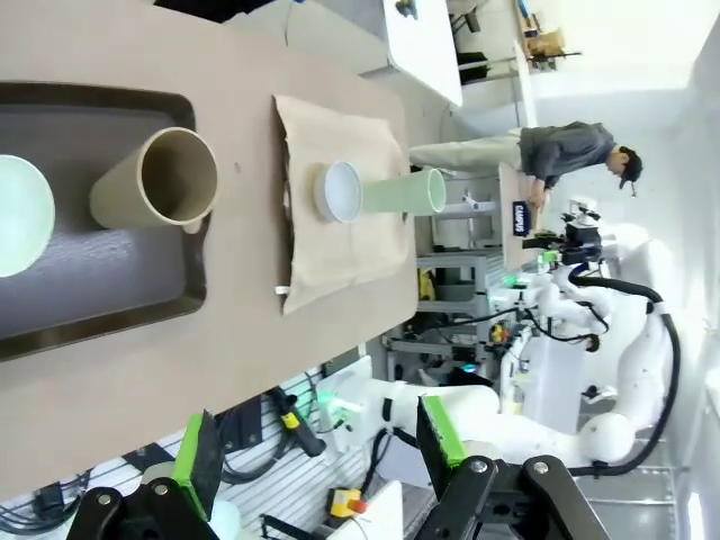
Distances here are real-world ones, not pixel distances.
Question: Determine the distance from the point at (239,70) to the point at (52,253).
Answer: around 15.8 in

Question: how far apart the point at (529,218) and the point at (550,118)
Answer: around 87.5 in

Question: In this picture, how far from the camera is the point at (52,253)?
Answer: around 14.3 in

Question: What depth would a depth sensor at the camera report for the point at (529,218)?
Answer: around 86.2 in

